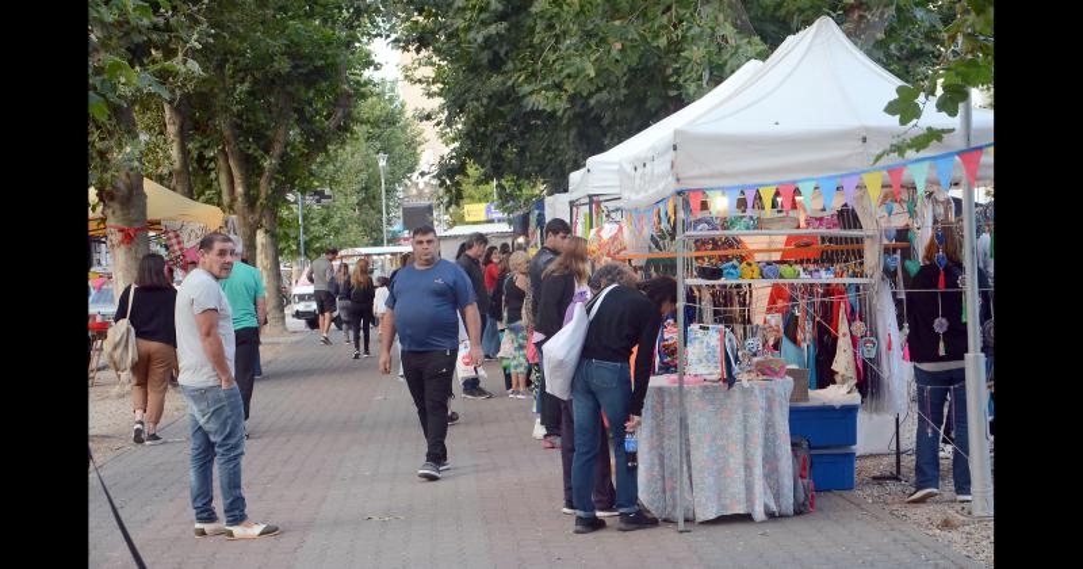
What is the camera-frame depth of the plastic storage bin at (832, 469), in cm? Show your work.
Opposite edges: (810, 469), (856, 469)
Actual size across the line of sight ≈ 30.8 cm
Size in the image = 856 - 810 = 46 px
Focal length ≈ 1410 px
Depth = focal length · actual size / size in the image = 1410 · 30.8 / 46 = 944.1 cm
